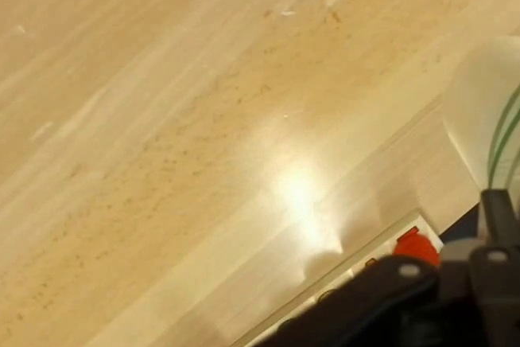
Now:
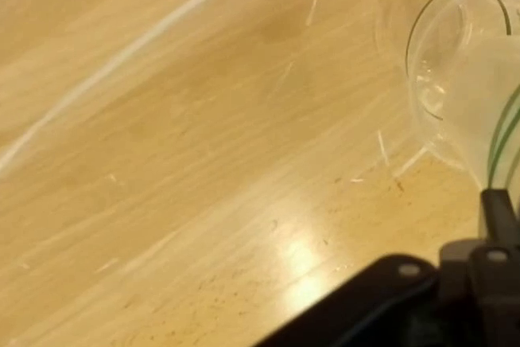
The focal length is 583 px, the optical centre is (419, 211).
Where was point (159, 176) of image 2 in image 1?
[71, 23]
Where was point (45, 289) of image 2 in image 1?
out of view
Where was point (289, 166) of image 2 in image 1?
[210, 2]
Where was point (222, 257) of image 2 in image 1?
[161, 112]
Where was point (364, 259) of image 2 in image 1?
[313, 104]
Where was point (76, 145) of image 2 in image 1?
out of view
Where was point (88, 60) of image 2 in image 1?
out of view
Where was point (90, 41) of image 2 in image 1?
out of view
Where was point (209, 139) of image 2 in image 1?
out of view
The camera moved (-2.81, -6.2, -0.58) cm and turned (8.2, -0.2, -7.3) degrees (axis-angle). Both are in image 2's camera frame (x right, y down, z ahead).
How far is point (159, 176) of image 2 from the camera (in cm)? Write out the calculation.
In image 1: (71, 23)
Lens distortion: small
With the camera's turn undone = (71, 23) rotated by (-8.2, 0.2, 7.3) degrees = (108, 72)
Disparity in y = 72 - 176 = -104 px
Pixels from centre = 72 - 211 = -139 px
Depth = (focal length * move down - pixels from centre * move ahead) / disparity = (583 * (-6.2) - (-139) * (-0.58)) / (-104) = (-3614.6 - 80.62) / (-104) = -3695.22 / (-104) = 35.5 cm
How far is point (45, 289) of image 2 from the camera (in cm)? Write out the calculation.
In image 1: out of view, so can't triangulate
Depth: about 37.0 cm
